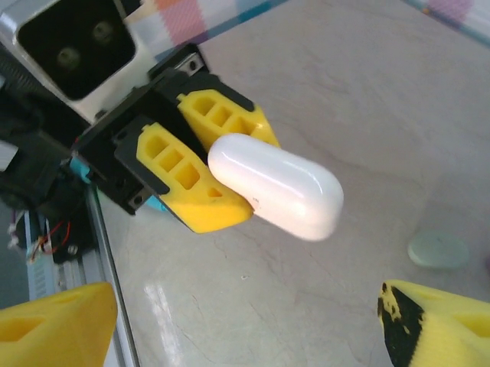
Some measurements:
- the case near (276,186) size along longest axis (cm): 5.6
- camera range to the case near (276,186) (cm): 10.9
